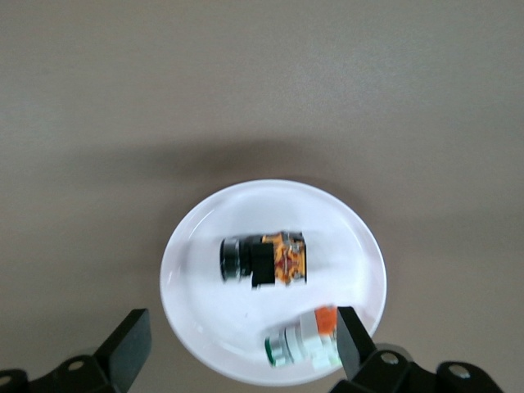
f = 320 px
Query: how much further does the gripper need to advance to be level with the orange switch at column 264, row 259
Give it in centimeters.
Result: 7.8 cm
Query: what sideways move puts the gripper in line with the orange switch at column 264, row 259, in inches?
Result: right 0.5 in
